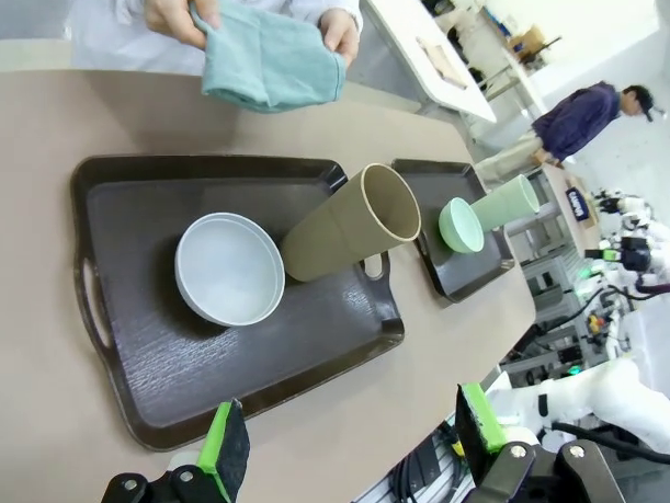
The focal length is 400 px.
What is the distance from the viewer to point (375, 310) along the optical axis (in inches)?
24.23

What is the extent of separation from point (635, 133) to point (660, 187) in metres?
0.569

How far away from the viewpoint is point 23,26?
1020 mm

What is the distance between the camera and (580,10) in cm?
279.9

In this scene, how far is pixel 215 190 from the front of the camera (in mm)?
477

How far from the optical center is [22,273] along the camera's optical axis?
0.274 meters

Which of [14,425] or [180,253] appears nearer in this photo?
[14,425]

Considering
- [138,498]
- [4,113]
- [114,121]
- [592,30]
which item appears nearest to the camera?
[138,498]

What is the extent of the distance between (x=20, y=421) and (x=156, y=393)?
0.134m

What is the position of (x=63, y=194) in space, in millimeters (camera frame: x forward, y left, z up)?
(325, 267, 58)

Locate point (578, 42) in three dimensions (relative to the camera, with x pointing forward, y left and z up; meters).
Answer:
(2.891, -2.310, 1.983)

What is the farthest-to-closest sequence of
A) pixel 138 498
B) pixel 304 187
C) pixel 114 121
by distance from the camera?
pixel 304 187
pixel 114 121
pixel 138 498

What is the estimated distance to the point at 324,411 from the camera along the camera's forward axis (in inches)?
19.25

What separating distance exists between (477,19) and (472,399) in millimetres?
4227

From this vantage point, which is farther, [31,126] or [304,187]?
[304,187]

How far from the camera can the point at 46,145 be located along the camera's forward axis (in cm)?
32.4

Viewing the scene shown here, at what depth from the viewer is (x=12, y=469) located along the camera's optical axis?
0.207 metres

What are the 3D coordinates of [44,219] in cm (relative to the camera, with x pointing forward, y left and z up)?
(30.4, 27.3, 3.2)

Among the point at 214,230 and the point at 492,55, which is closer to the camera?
the point at 214,230

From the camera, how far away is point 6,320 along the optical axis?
0.250 metres

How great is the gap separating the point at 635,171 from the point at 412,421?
372.6 cm

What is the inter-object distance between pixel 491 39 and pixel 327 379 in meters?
3.911

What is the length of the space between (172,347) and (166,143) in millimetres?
249
